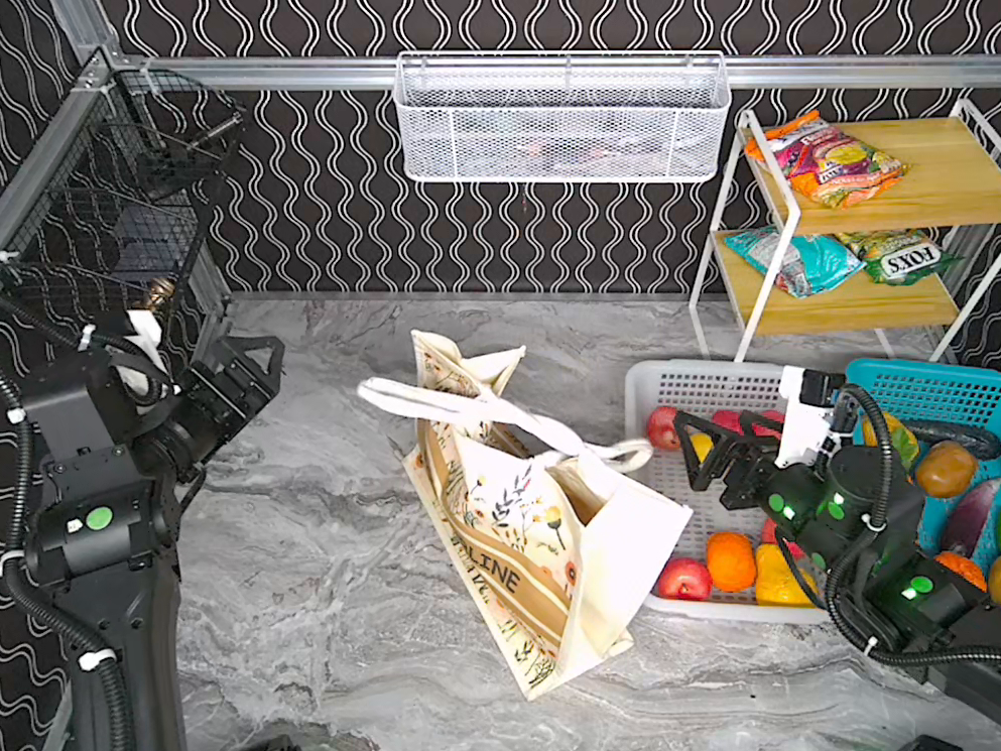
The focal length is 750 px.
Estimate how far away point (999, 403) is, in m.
1.009
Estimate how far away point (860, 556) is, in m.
0.579
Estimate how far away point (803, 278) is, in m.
1.017
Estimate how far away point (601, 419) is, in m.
1.092
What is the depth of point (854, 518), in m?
0.574
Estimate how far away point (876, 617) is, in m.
0.577
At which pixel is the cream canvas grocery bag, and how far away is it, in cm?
(554, 566), 74.6 cm
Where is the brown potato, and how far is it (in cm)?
(945, 470), 96.6 cm
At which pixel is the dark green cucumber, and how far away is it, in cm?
(985, 447), 100.4 cm
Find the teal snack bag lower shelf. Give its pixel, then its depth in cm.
(807, 265), 101.8 cm
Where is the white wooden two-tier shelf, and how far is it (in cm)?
(817, 249), 101.7 cm
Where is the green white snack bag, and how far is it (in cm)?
(894, 258), 101.7 cm
